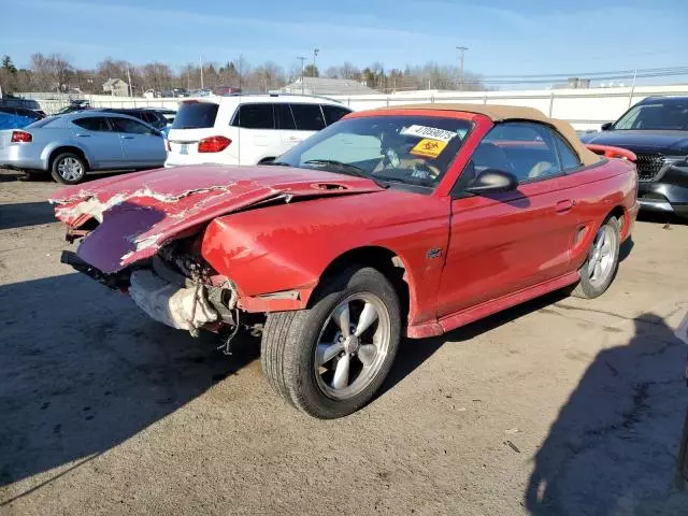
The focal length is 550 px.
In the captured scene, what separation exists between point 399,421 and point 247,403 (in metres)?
0.89

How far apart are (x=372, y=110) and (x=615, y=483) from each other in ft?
10.5

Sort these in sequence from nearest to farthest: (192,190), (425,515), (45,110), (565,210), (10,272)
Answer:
(425,515) → (192,190) → (565,210) → (10,272) → (45,110)

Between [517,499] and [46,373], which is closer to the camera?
[517,499]

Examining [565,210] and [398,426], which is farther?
[565,210]

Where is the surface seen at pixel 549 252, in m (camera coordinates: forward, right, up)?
(4.21, 1.56, 0.04)

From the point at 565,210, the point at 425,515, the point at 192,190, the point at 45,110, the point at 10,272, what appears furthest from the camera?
the point at 45,110

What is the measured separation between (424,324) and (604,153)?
455cm

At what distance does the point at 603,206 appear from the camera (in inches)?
187

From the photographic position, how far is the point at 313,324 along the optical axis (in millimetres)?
2832

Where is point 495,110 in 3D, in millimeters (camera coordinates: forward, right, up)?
(4047, 1102, 1079)

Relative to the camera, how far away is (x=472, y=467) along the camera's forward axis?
9.00ft

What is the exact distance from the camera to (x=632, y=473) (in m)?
2.70

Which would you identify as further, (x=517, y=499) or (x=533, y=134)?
(x=533, y=134)

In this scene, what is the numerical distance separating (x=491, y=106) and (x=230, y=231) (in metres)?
2.46

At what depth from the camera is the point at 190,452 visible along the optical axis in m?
2.79

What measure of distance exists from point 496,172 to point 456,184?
0.25m

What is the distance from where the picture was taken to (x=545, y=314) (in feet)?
15.6

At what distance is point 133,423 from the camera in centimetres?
300

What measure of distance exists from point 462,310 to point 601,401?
0.98 metres

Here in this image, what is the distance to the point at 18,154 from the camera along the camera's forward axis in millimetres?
11523

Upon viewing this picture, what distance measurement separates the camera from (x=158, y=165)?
1370cm

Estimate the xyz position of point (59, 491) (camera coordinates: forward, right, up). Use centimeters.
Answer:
(247, -127, -104)
